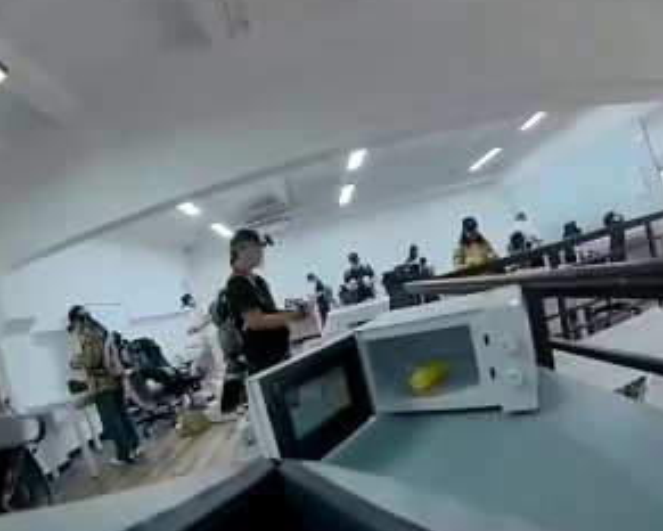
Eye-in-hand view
- How long would a straight line from pixel 516,144 to pixel 156,119 be (feet)?
= 17
- Distance from camera: which is greater, pixel 313,377 or pixel 208,53?
= pixel 208,53
- Point to a microwave. Not visible? Then just say "missing".
= 445,354
